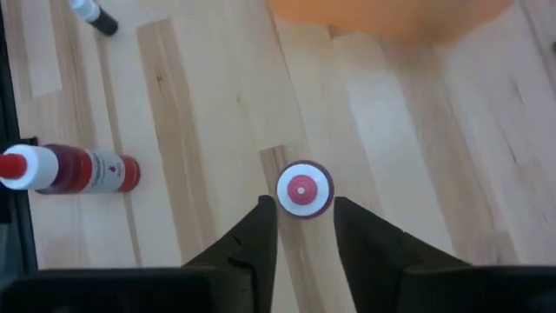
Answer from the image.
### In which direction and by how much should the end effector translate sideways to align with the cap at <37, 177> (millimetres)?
158 millimetres to the left, approximately.

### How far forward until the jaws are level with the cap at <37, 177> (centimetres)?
Looks like 5.9 centimetres.

